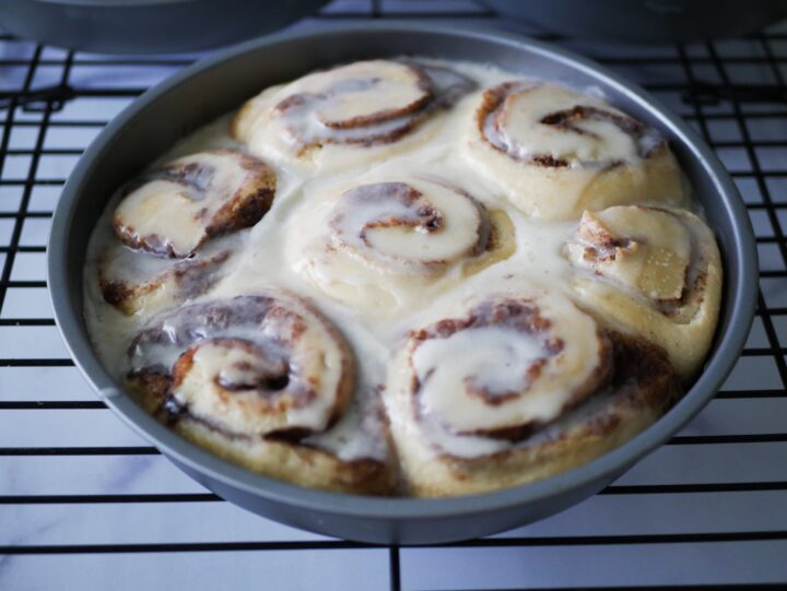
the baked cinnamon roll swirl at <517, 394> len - 0.09 metres
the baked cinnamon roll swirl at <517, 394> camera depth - 0.47 metres
